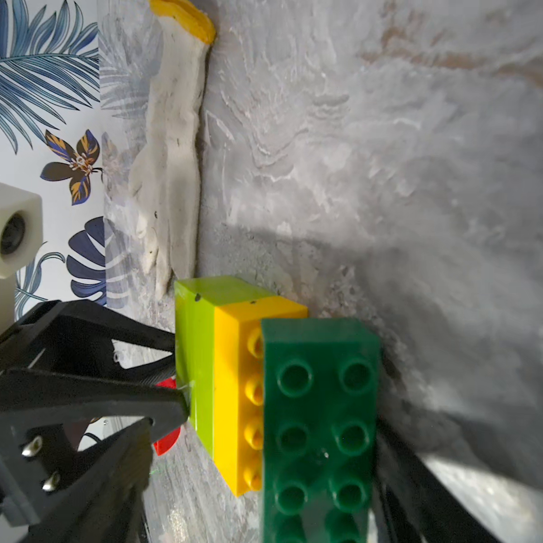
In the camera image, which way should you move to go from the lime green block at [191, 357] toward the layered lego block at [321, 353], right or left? right
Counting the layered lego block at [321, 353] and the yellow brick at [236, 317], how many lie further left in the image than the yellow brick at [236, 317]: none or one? none
